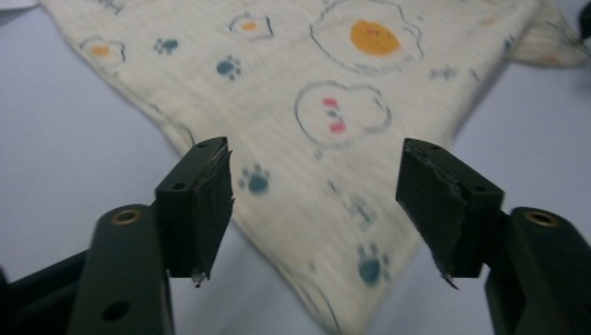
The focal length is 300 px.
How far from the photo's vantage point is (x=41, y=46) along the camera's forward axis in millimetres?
188

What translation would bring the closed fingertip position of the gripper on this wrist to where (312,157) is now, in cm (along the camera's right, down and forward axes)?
(-0.1, -0.8, 4.7)

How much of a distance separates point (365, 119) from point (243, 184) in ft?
0.261

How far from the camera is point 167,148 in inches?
6.15

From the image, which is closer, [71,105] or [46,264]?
[46,264]

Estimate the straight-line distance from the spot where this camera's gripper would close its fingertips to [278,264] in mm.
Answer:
46

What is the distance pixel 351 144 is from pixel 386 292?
0.247ft

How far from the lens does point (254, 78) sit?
186mm

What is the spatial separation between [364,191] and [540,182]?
0.092m

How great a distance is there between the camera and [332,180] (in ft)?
0.496

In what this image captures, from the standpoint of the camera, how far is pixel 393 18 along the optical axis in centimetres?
22.7

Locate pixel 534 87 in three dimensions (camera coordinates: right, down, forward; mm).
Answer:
(152, -51, 191)

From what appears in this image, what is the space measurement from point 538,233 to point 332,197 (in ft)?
0.291

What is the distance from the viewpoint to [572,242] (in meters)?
0.062

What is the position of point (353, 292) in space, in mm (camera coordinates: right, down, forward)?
(24, 51, 124)

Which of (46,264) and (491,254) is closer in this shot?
(491,254)

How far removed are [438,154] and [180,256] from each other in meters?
0.079

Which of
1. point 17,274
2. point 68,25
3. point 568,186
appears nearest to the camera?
point 17,274

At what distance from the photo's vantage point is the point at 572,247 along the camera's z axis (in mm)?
61

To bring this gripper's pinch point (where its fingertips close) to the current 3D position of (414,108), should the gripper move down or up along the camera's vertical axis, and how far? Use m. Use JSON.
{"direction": "up", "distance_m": 0.038}

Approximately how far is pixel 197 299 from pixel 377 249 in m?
0.078

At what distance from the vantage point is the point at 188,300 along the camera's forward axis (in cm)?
11.9

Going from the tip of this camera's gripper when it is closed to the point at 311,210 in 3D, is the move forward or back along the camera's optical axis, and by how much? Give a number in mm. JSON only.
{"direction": "forward", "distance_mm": 31}

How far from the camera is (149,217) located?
71 millimetres

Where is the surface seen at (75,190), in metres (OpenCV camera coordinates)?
(-0.103, 0.011, 0.140)

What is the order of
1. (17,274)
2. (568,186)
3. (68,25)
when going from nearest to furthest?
(17,274)
(568,186)
(68,25)

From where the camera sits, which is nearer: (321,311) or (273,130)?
(321,311)
